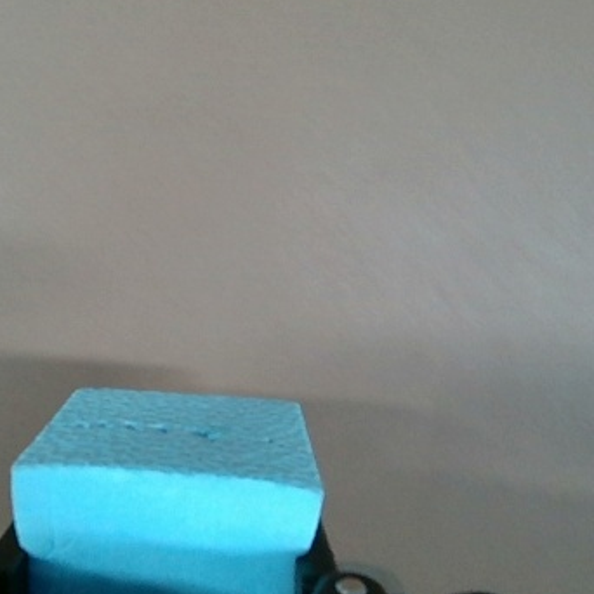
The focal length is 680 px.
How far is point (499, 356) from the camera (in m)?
0.259
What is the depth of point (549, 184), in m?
0.256
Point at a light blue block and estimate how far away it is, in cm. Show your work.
Position in the image: (167, 508)
Opposite edges: (21, 545), (310, 545)
Size in pixels = 310 - 21 = 289 px
True size ≈ 5.3 cm
Depth = focal length · true size / size in pixels = 680 · 5.3 / 289 = 12.5 cm
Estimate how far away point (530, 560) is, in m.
0.264
